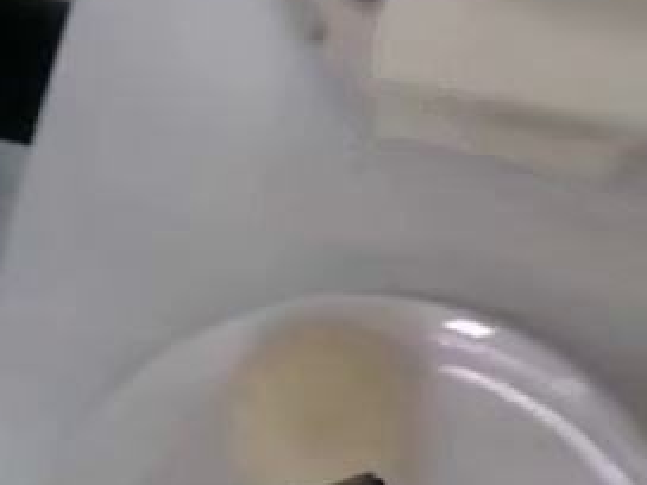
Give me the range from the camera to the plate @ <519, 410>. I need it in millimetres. Depth: 352 mm.
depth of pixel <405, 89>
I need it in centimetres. The camera is 20.6 cm from pixel <405, 89>.
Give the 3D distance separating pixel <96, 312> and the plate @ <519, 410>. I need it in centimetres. Roughly 20.3 cm.
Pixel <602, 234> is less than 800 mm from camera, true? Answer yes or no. yes
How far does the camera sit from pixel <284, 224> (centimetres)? Its depth is about 39.4 cm.
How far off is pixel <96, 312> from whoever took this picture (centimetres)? It's 39.6 cm away.
